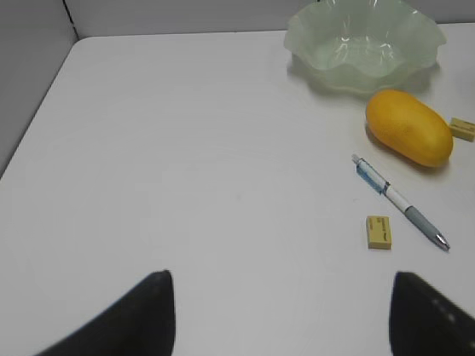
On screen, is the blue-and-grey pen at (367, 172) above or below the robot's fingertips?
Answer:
Above.
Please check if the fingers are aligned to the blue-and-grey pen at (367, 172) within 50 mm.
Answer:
No.
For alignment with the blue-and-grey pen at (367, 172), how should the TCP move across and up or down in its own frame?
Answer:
0.102 m right and 0.078 m down.
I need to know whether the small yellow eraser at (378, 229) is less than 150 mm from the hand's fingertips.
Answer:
No.
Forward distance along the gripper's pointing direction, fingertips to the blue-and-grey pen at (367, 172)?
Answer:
Approx. 0.344 m.
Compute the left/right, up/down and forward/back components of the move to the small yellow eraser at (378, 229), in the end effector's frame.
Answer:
0.101 m right, 0.112 m down and 0.270 m forward.
